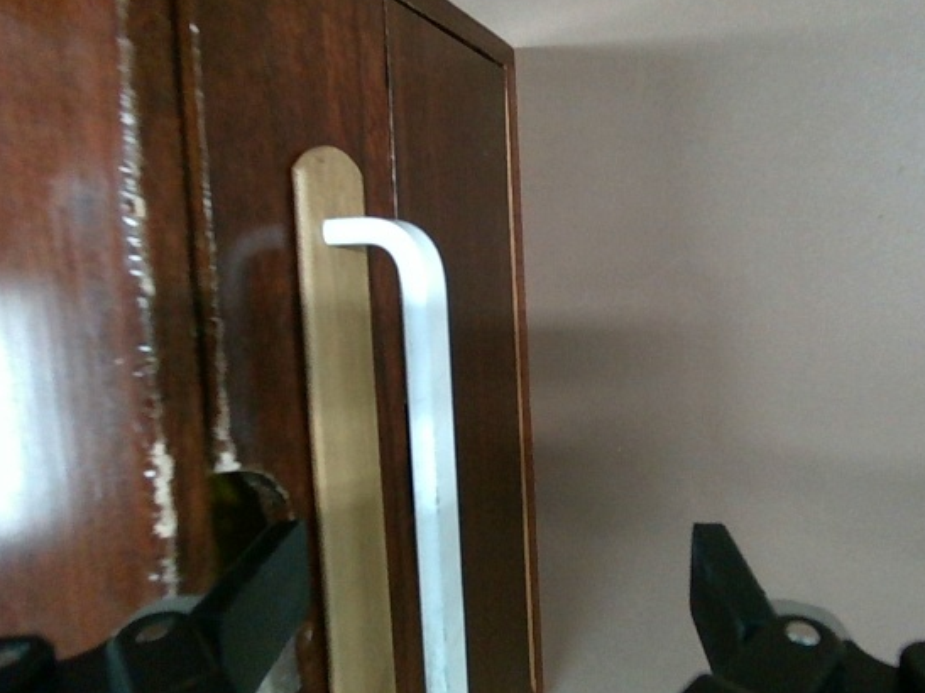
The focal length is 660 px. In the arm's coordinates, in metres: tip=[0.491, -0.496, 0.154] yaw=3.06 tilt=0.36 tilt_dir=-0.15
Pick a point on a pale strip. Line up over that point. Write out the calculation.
Pale strip: at (339, 438)
Going straight down, the gripper lands at: (639, 416)
Gap right in the picture ≈ -0.053 m
Gap up in the picture ≈ 0.024 m (measured in the arm's xy plane; from this camera angle, the point appears below the landing spot)
Picture right, in the arm's axes = (cos(yaw), sin(yaw)) = (cos(3.06), sin(3.06)) = (-0.997, 0.082)
Picture up, in the arm's axes = (-sin(yaw), cos(yaw)) = (-0.082, -0.997)
Move = gap right × picture right + gap up × picture up = -0.053 × (-0.997, 0.082) + 0.024 × (-0.082, -0.997) = (0.051, -0.028) m
Target = tip + move = (0.491, -0.496) + (0.051, -0.028) = (0.542, -0.524) m
Distance to move = √(0.051² + (-0.028)²) = 0.058 m
Lined up before moving (within 0.02 m)? 0.058 ≥ 0.02, so no
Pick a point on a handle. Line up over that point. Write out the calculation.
Handle: at (430, 455)
Going straight down, the gripper lands at: (639, 416)
Gap right in the picture ≈ -0.024 m
Gap up in the picture ≈ 0.021 m (measured in the arm's xy plane; from this camera angle, the point appears below the landing spot)
Picture right, in the arm's axes = (cos(yaw), sin(yaw)) = (cos(3.06), sin(3.06)) = (-0.997, 0.082)
Picture up, in the arm's axes = (-sin(yaw), cos(yaw)) = (-0.082, -0.997)
Move = gap right × picture right + gap up × picture up = -0.024 × (-0.997, 0.082) + 0.021 × (-0.082, -0.997) = (0.022, -0.023) m
Target = tip + move = (0.491, -0.496) + (0.022, -0.023) = (0.513, -0.519) m
Distance to move = √(0.022² + (-0.023)²) = 0.032 m
Lined up before moving (within 0.02 m)? 0.032 ≥ 0.02, so no
